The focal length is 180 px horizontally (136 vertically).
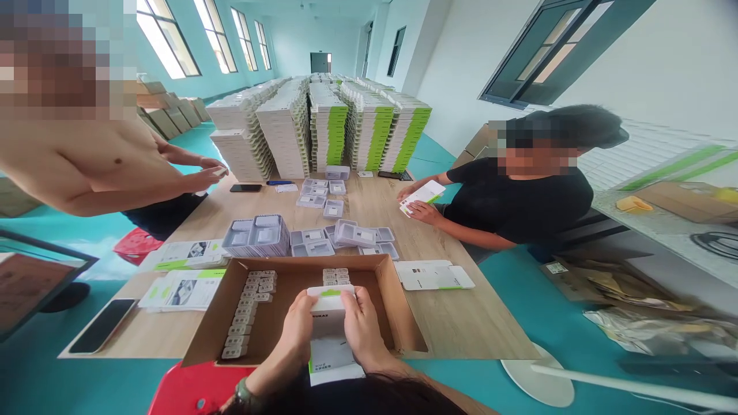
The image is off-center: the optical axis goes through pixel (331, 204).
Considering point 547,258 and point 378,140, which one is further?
point 547,258

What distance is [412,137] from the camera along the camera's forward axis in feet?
3.182

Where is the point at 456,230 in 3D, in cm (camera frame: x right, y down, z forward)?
(49.8, 13.6, 71.5)

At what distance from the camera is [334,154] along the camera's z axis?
3.385 feet

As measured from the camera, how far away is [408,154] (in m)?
1.064

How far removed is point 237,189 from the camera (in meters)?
1.065

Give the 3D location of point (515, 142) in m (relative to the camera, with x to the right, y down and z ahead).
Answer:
(0.631, -0.285, 0.615)

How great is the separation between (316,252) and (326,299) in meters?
0.305

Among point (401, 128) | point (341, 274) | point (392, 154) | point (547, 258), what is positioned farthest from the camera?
point (547, 258)

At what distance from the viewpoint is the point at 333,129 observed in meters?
0.908

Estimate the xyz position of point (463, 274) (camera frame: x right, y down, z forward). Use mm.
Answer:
(455, 322, 619)

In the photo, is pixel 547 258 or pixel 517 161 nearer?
pixel 517 161

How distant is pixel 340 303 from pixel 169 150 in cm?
105.3

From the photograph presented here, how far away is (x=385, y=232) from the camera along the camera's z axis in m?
0.749

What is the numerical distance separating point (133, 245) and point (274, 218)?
1094 mm

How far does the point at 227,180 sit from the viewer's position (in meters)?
1.073

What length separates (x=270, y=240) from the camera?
22.31 inches

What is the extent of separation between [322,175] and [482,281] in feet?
3.074

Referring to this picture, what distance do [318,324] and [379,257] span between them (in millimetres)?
317

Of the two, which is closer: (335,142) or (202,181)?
(202,181)

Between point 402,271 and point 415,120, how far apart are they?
932mm

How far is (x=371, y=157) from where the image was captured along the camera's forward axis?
109.1 cm

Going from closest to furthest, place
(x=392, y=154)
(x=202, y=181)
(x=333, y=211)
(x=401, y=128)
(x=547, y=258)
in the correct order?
1. (x=202, y=181)
2. (x=333, y=211)
3. (x=401, y=128)
4. (x=392, y=154)
5. (x=547, y=258)
